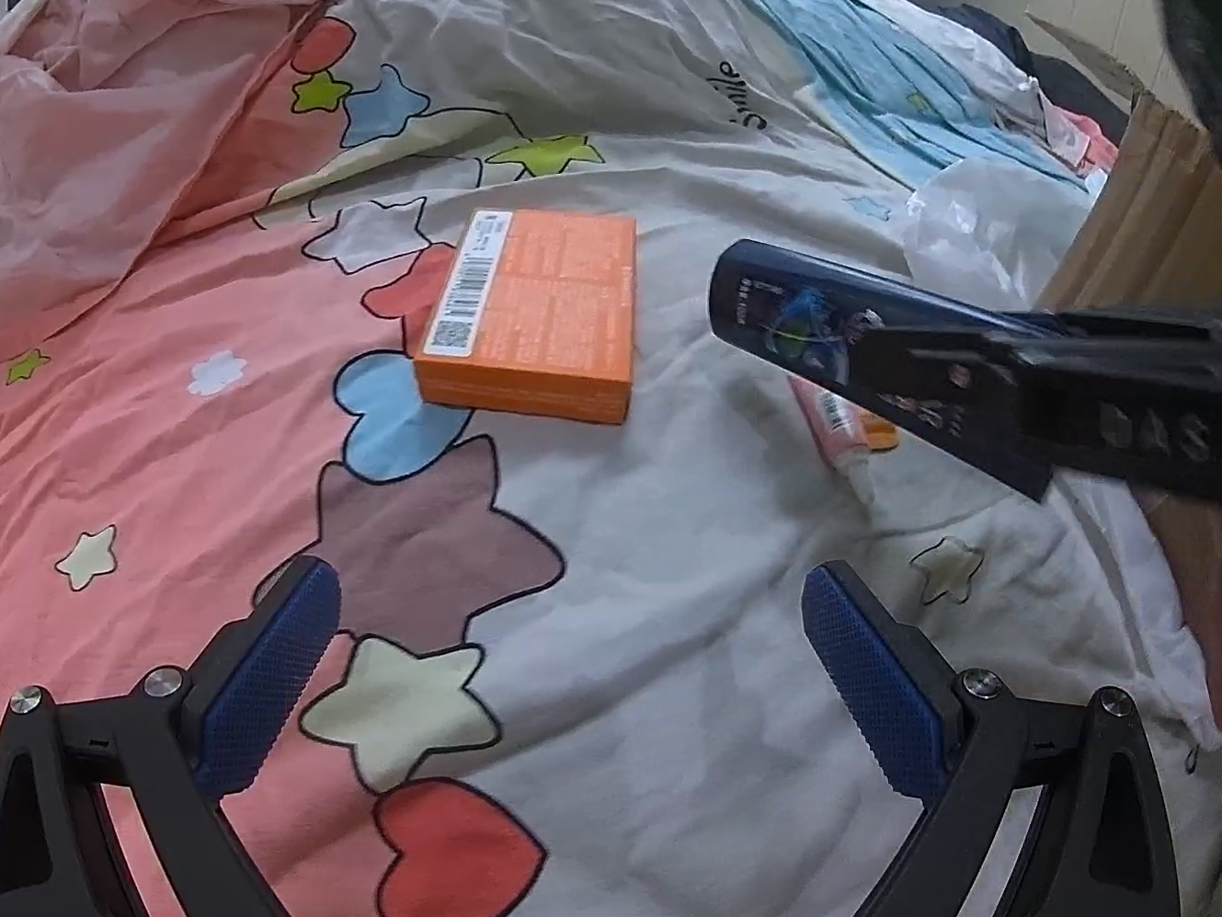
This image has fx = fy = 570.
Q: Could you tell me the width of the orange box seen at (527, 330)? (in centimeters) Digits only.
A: 7.3
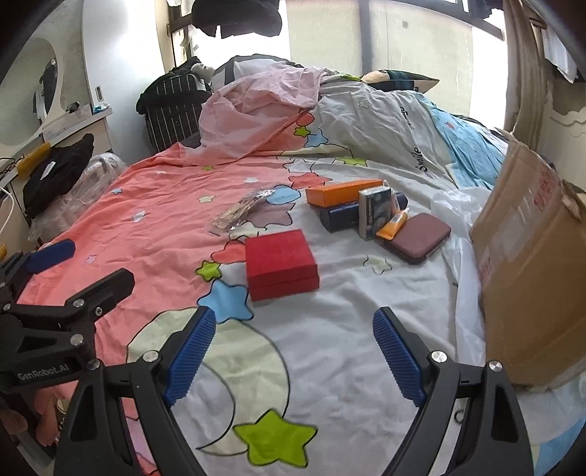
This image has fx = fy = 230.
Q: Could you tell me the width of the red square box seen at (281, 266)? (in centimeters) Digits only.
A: 6.5
